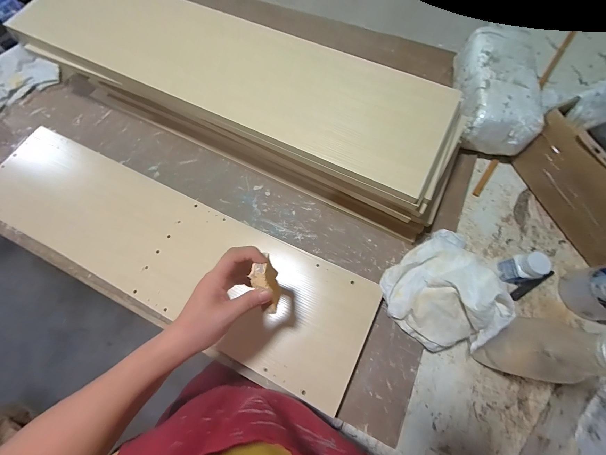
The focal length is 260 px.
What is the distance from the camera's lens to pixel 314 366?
1.322 feet

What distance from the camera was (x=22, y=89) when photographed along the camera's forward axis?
663 millimetres

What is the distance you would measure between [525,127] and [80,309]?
2.02 metres

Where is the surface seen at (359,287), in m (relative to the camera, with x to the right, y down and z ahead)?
(0.093, 0.100, 0.435)

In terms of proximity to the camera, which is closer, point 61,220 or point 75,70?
point 61,220

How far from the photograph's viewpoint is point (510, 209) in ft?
1.74

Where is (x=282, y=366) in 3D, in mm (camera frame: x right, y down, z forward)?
(-32, 213, 404)

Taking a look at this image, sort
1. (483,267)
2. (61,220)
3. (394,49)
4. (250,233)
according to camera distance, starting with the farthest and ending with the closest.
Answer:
(394,49) > (61,220) > (250,233) > (483,267)

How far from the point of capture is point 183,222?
491 mm

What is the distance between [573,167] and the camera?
0.46 meters

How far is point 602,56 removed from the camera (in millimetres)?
645

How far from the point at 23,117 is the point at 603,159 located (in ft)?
3.90

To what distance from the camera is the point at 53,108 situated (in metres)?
0.65

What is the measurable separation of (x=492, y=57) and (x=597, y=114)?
20.3 cm

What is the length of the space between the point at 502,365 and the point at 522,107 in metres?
0.43

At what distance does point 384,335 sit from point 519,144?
434mm

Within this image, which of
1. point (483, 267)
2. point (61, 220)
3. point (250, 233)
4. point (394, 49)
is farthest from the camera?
point (394, 49)

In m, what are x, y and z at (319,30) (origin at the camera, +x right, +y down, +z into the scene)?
(0.044, -0.531, 0.711)

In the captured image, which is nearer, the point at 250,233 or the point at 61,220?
the point at 250,233

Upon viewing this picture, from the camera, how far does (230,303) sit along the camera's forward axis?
284mm

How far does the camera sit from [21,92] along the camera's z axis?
0.66 meters

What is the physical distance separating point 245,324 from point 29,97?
0.81 meters

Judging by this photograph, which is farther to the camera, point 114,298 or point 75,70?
point 75,70
